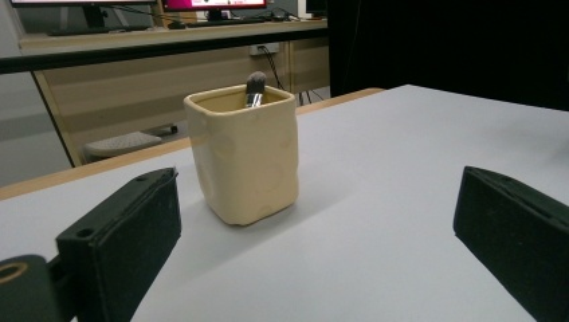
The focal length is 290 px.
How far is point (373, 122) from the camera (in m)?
0.492
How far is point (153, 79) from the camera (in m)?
1.357
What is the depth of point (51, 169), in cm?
121.5
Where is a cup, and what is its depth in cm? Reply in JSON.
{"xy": [243, 156], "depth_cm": 23.2}
